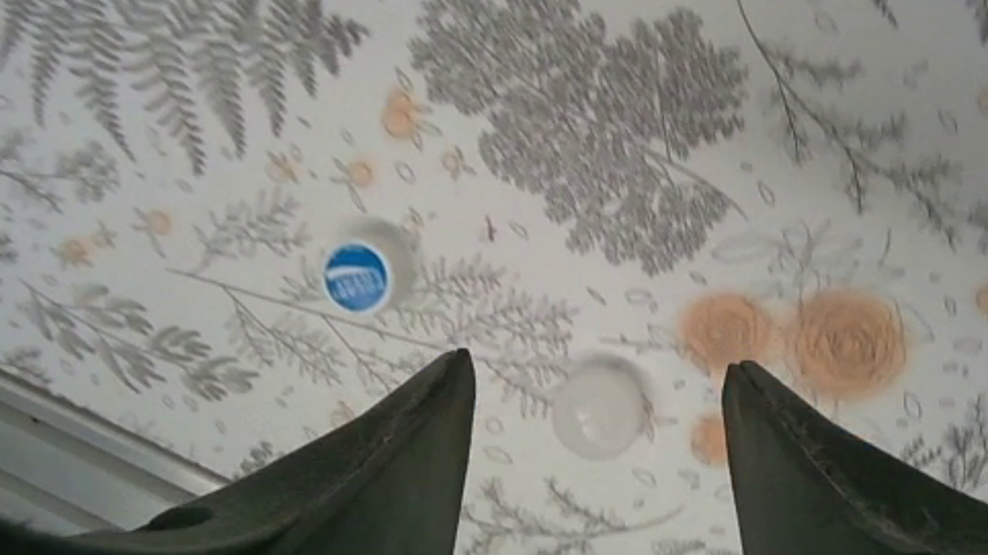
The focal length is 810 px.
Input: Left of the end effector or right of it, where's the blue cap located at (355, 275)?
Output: left
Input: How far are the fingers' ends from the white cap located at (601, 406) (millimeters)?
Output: about 150 millimeters
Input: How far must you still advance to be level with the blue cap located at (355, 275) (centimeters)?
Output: about 10.3 centimeters
